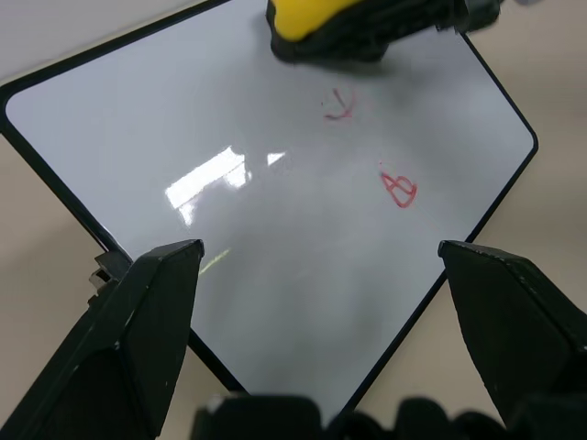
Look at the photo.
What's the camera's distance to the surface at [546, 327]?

Approximately 6 cm.

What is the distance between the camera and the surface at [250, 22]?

18 cm, roughly.

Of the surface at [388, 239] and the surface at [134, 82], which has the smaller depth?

The surface at [134, 82], it seems.

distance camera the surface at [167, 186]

Roughly 15 cm from the viewpoint.

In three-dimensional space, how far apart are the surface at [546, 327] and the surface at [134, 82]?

That's roughly 16 cm.

